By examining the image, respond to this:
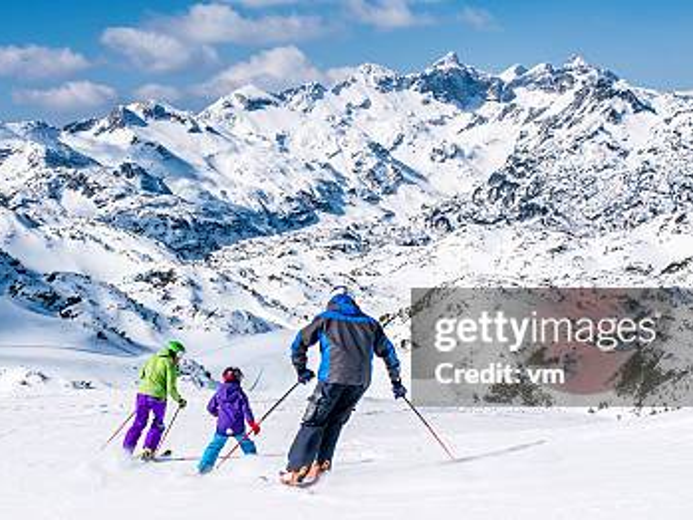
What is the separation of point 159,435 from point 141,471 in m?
1.48

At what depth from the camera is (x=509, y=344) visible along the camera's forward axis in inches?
2997

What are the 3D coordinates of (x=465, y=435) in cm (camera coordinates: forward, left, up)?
(1948, -229, -339)

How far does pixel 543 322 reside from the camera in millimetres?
76869

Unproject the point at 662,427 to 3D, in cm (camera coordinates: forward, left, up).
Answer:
(1523, -472, -251)

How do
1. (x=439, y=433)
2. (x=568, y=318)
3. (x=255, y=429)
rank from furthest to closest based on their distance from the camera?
(x=568, y=318) > (x=439, y=433) > (x=255, y=429)

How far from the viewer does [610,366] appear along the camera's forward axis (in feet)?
205

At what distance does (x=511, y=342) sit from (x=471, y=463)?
64.1 meters

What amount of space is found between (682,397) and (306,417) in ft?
133

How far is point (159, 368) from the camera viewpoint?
52.4 feet

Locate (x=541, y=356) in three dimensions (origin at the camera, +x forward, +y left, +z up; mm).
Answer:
(69984, -13427, -6655)

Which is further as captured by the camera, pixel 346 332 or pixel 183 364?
pixel 183 364

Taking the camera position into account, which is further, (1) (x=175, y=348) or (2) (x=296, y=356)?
(1) (x=175, y=348)

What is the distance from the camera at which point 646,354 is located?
60.7 meters

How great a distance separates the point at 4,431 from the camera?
19.2 m

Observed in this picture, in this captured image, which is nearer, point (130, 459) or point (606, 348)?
point (130, 459)

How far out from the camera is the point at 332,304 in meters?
12.1

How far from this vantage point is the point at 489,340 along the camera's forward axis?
78450 millimetres

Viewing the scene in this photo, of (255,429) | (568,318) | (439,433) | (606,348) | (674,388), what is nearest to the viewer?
(255,429)

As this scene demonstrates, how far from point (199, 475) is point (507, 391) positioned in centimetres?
5420

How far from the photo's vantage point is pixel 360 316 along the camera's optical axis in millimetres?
12137

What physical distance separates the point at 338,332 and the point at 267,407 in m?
15.1

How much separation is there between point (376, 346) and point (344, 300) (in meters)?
0.70
